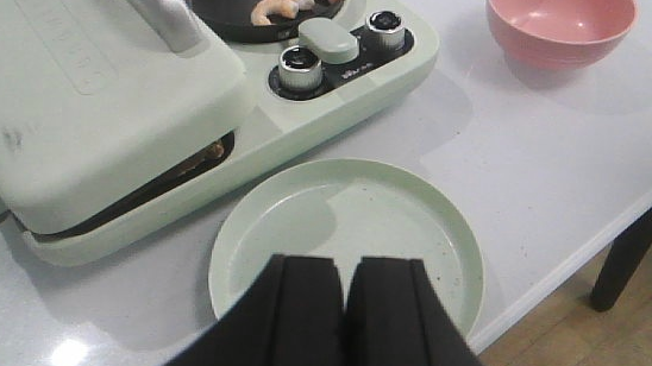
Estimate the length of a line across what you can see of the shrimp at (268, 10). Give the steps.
Real size: about 4.2 cm
Edge pixels: (250, 15), (296, 3)
Size in the image = sqrt((296 - 250)^2 + (15 - 3)^2) = 48 px
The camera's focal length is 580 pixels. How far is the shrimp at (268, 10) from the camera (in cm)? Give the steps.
Distance from the camera = focal length * real size / size in the image = 580 * 4.2 / 48 = 50.8 cm
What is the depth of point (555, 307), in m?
1.243
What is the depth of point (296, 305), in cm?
9.7
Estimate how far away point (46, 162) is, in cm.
34.0
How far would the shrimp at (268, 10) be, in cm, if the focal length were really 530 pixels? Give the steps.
Distance from the camera = focal length * real size / size in the image = 530 * 4.2 / 48 = 46.4 cm
